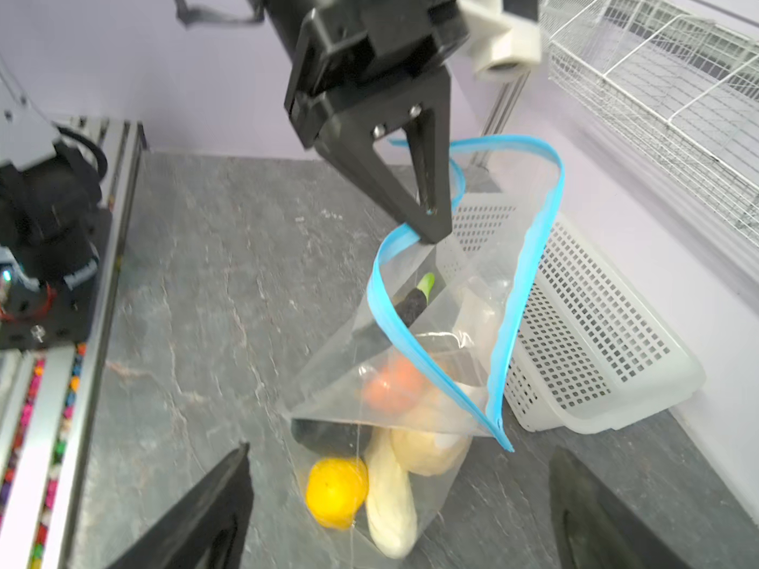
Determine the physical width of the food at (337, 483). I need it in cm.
Something like 5cm.
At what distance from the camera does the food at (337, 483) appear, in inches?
Its depth is about 12in.
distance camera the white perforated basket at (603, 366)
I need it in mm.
546mm, roughly.
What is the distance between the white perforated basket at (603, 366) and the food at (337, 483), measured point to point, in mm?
Straight line: 432mm.
